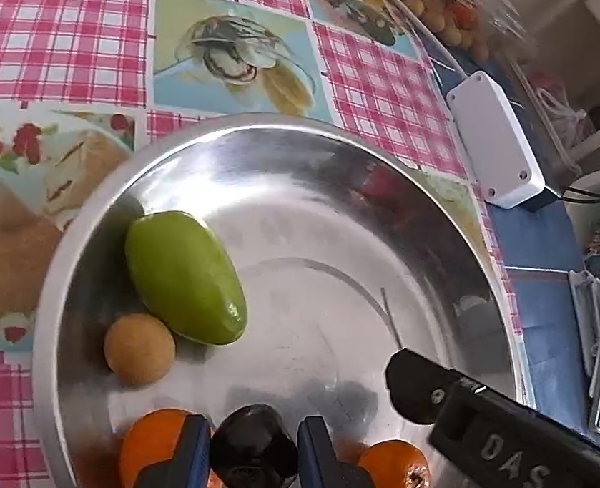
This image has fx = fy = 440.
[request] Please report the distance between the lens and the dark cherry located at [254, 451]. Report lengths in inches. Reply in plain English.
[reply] The camera sees the dark cherry located at [254, 451] at a depth of 4.3 inches.
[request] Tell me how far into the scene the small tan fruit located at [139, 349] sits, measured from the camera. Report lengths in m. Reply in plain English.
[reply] The camera is separated from the small tan fruit located at [139, 349] by 0.141 metres.
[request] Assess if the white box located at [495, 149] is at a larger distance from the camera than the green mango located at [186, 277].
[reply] Yes
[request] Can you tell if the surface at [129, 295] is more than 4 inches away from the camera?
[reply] Yes
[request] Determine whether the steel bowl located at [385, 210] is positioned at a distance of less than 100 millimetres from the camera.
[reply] No
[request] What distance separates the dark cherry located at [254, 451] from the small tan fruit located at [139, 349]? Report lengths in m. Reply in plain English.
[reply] From the dark cherry located at [254, 451] to the small tan fruit located at [139, 349] it is 0.057 metres.
